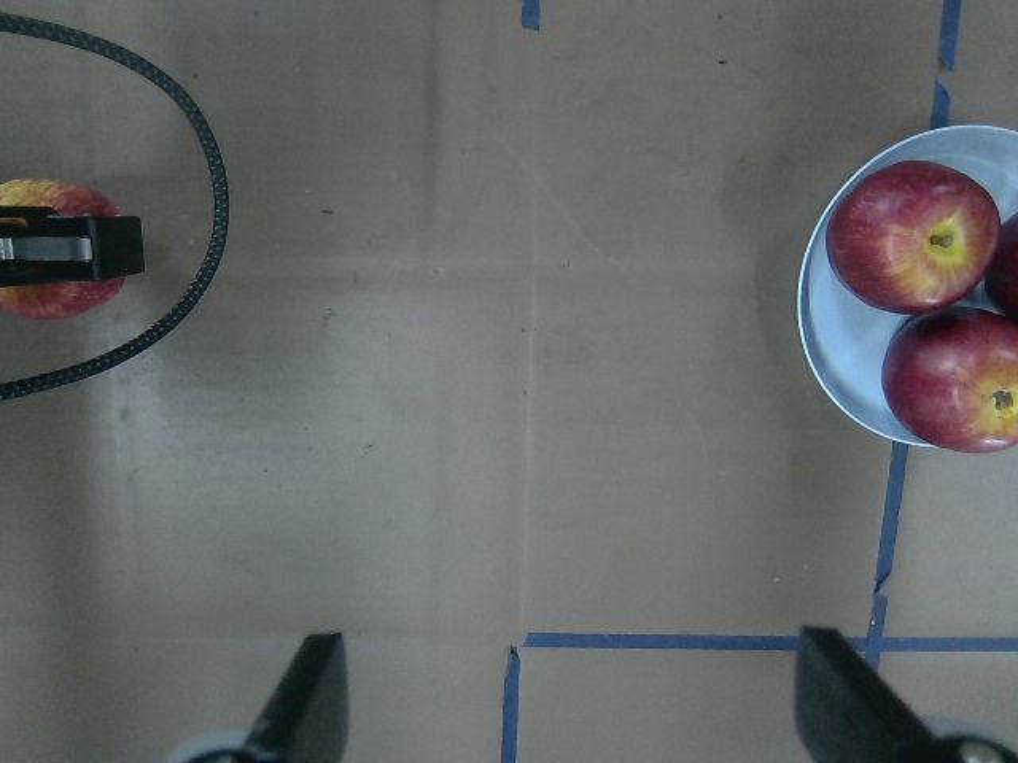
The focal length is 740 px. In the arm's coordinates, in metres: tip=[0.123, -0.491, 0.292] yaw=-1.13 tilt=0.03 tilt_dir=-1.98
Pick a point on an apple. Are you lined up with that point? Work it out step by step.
Apple: at (913, 234)
Going straight down, the gripper lands at: (527, 419)
Offset right in the image: about 0.190 m
Offset up in the image: about 0.101 m
Image right, in the arm's axes = (cos(yaw), sin(yaw)) = (cos(-1.13), sin(-1.13)) = (0.427, -0.904)
Image up, in the arm's axes = (-sin(yaw), cos(yaw)) = (0.904, 0.427)
Move = offset right * image right + offset up * image up = 0.190 * (0.427, -0.904) + 0.101 * (0.904, 0.427) = (0.172, -0.129) m
Goal = tip + move = (0.123, -0.491) + (0.172, -0.129) = (0.295, -0.620) m
Length of the move = sqrt(0.172^2 + (-0.129)^2) = 0.215 m
Lined up (within 0.02 m)? 0.215 >= 0.02, so no
